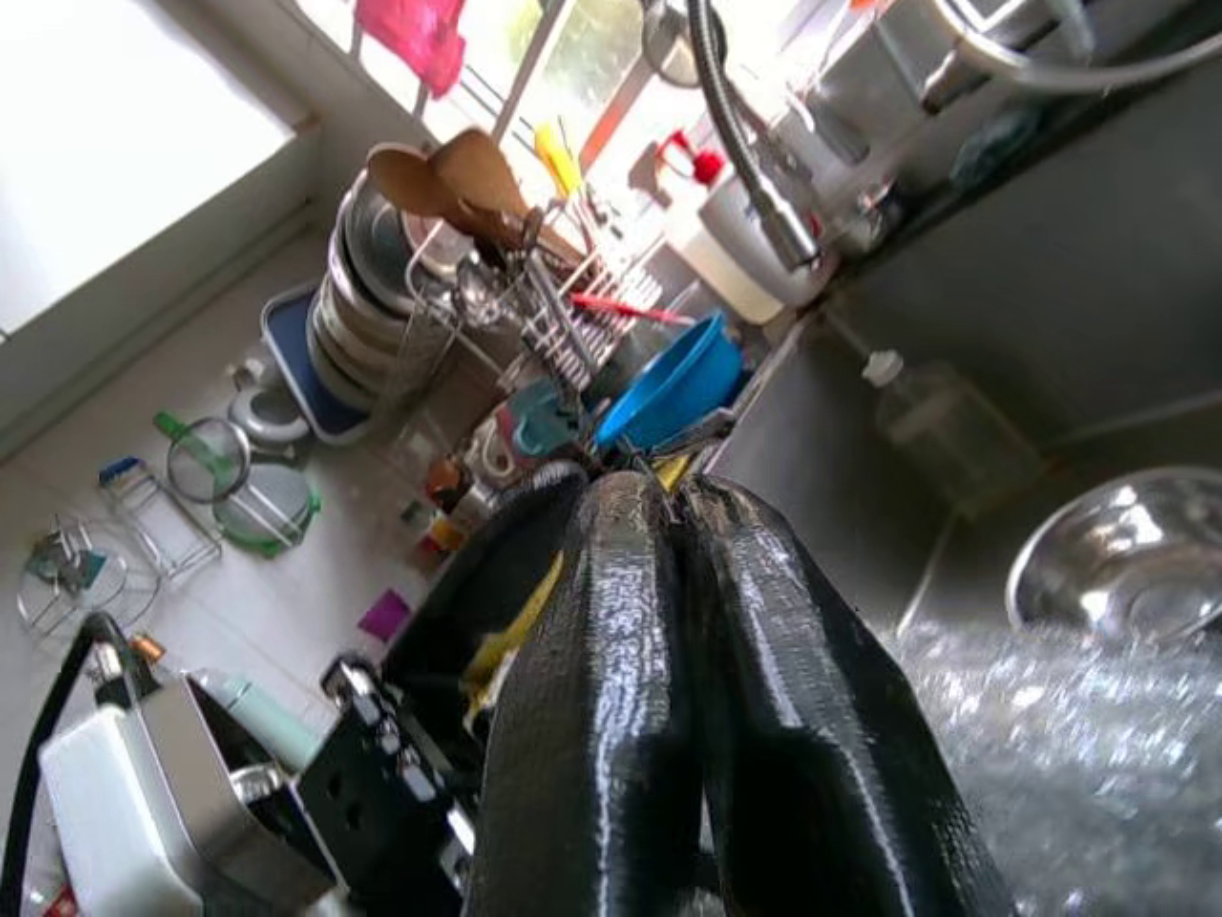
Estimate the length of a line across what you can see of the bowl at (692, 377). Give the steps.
True span ≈ 12.3 cm
Edges: (625, 436), (732, 344)
Span in the image = sqrt((732 - 625)^2 + (436 - 344)^2) = 141 px
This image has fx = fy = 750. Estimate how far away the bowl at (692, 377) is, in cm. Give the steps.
Distance = focal length * true span / span in the image = 750 * 12.3 / 141 = 65.4 cm
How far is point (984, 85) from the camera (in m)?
0.48
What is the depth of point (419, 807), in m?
0.17
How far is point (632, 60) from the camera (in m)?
0.72
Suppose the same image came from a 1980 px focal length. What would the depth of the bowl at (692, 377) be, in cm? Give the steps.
Distance = focal length * true span / span in the image = 1980 * 12.3 / 141 = 172.7 cm
